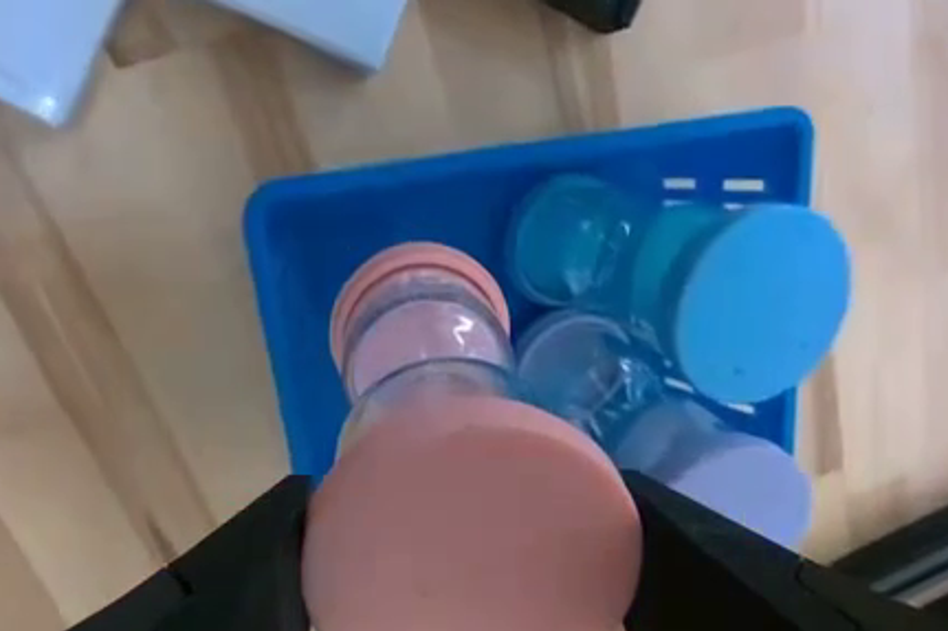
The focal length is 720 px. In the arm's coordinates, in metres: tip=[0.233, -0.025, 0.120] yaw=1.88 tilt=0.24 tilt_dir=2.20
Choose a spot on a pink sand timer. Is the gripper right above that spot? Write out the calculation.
Pink sand timer: pixel (463, 495)
Spot straight below the gripper: (476, 511)
Error right in the picture ~ -0.008 m
Error up in the picture ~ 0.012 m
Picture right, in the arm's axes = (cos(yaw), sin(yaw)) = (cos(1.88), sin(1.88)) = (-0.304, 0.953)
Picture up, in the arm's axes = (-sin(yaw), cos(yaw)) = (-0.953, -0.304)
Move = error right * picture right + error up * picture up = -0.008 * (-0.304, 0.953) + 0.012 * (-0.953, -0.304) = (-0.009, -0.011) m
Target = tip + move = (0.233, -0.025) + (-0.009, -0.011) = (0.224, -0.036) m
Distance to move = sqrt((-0.009)**2 + (-0.011)**2) = 0.014 m
Lined up (within 0.02 m)? 0.014 < 0.02, so yes
